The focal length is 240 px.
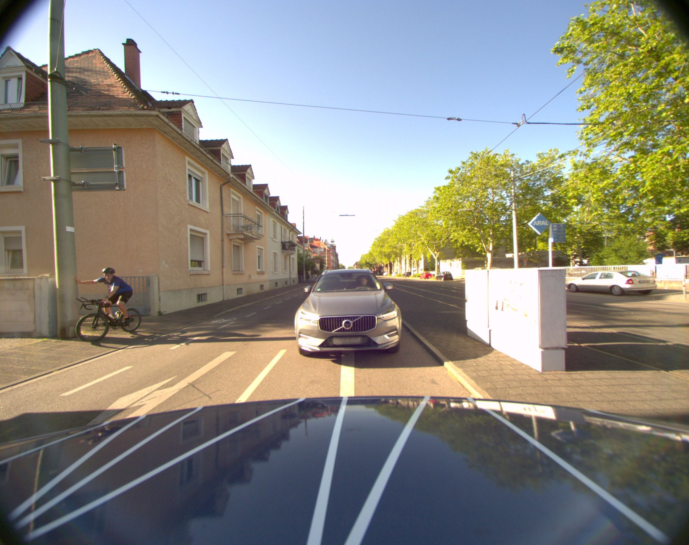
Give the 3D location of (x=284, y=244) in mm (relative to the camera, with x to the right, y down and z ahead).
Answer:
(-6812, -3360, 27049)

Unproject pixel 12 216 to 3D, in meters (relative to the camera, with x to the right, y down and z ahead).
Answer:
(-12.71, -2.24, 9.22)

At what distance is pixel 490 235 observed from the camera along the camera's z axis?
107ft

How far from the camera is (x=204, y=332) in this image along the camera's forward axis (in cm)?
745

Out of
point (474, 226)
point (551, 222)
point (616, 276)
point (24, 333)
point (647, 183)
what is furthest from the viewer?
point (474, 226)

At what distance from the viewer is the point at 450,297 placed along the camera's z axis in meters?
13.5

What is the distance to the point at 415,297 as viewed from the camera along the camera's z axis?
1409 centimetres

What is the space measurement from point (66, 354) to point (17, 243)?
27.3 ft

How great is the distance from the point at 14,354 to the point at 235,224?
1208cm

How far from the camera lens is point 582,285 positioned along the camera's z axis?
51.9 ft

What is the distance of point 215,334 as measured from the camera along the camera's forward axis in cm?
718

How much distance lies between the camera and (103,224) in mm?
9183

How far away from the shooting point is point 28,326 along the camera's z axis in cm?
581

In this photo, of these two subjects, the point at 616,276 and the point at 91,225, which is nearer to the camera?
the point at 91,225

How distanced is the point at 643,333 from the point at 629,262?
22.6 m

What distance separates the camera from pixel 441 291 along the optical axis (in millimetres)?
17204

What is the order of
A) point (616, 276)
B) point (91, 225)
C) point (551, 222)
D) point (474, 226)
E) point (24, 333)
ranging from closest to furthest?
point (24, 333)
point (91, 225)
point (616, 276)
point (551, 222)
point (474, 226)

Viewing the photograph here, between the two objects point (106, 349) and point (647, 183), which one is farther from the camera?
point (647, 183)

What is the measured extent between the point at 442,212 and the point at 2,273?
30.5m

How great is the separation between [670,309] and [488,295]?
35.5 feet

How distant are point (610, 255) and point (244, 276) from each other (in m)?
32.4

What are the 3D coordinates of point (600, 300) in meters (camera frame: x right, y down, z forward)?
(12.75, 1.26, 12.12)
